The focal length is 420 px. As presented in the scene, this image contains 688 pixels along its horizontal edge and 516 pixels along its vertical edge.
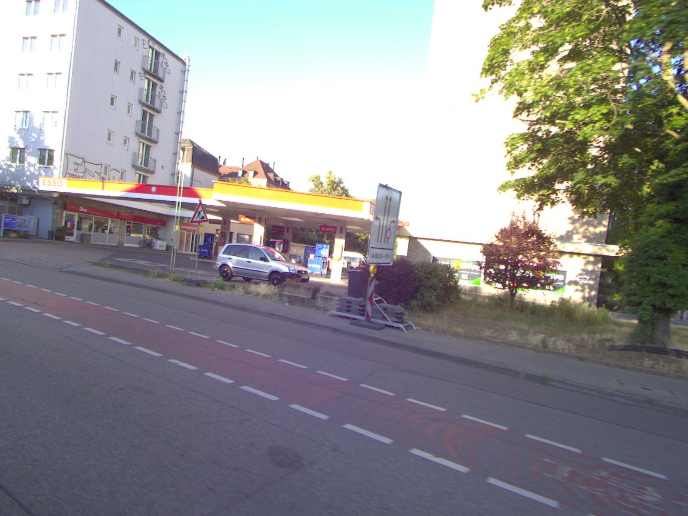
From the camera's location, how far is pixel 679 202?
10.4m

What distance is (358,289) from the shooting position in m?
13.0

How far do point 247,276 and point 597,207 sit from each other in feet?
41.5

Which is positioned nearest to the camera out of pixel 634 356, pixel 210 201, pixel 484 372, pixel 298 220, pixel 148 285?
pixel 484 372

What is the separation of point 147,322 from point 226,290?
21.3 feet

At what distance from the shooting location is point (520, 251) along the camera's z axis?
659 inches

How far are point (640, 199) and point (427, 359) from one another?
13013 millimetres

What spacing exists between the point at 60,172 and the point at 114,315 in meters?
28.9

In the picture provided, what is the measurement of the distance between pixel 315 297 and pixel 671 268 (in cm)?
898

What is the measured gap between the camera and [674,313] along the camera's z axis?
1040 cm

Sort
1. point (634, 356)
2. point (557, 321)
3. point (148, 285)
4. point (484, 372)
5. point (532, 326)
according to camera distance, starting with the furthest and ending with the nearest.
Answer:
point (557, 321)
point (148, 285)
point (532, 326)
point (634, 356)
point (484, 372)

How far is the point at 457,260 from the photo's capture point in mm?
30766

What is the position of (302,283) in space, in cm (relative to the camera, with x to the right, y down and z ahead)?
(-137, 80, 1372)

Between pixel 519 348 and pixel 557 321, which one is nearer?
pixel 519 348

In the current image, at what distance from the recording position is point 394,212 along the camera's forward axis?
11.8m

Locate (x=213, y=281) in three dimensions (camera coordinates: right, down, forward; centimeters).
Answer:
(-506, 89, 1620)

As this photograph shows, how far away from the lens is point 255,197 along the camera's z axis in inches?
861

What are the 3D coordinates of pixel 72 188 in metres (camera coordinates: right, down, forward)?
(-18.54, -4.55, 28.35)

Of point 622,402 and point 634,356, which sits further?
point 634,356

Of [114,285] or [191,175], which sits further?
[191,175]

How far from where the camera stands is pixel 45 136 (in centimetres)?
3133

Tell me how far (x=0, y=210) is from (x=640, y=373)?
41151 millimetres

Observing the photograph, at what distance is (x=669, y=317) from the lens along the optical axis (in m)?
10.4
